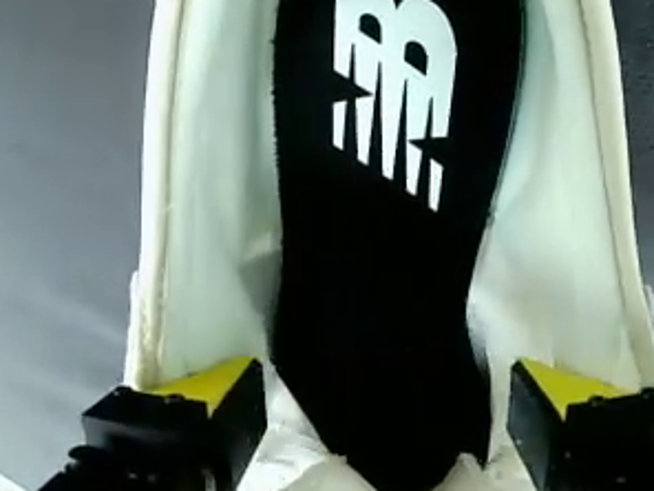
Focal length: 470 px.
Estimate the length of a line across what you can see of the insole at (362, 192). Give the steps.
Real size ≈ 5.6 cm
Edges: (279, 187), (491, 202)
Apparent size = √((491 − 279)² + (202 − 187)²) = 213 px
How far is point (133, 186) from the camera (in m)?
0.165
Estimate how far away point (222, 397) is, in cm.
7.8
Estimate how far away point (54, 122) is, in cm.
15.4
